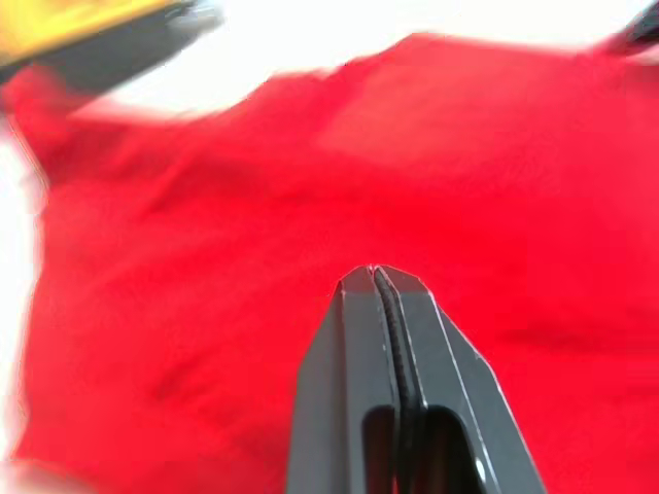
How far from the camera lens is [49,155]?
0.219 meters

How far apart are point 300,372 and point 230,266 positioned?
10.3 cm

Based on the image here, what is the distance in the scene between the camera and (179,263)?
0.165 meters

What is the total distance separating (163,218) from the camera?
0.187 metres

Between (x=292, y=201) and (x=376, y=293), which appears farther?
(x=292, y=201)

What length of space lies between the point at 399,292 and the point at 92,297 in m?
0.137

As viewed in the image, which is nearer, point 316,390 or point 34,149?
point 316,390

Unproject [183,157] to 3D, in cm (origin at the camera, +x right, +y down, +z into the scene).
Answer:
(-7.3, -4.4, 20.3)

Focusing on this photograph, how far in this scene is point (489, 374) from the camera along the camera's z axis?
6.3 centimetres

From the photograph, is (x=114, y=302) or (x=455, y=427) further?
(x=114, y=302)

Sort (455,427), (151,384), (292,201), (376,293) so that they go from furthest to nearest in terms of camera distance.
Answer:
(292,201)
(151,384)
(376,293)
(455,427)

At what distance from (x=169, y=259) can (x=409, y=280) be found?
11.8 cm

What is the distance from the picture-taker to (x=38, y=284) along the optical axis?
0.568ft

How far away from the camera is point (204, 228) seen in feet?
0.588

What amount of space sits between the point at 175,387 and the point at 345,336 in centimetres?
8.1

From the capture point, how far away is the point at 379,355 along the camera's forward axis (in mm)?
64

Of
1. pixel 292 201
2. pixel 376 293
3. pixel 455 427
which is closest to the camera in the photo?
pixel 455 427

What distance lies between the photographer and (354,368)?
0.062m

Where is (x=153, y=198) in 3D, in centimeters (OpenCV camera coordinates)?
(-8.4, -2.3, 19.5)

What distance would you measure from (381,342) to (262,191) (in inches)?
5.40

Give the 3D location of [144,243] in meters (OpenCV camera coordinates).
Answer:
(-0.080, -0.001, 0.177)

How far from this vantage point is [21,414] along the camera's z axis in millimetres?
131
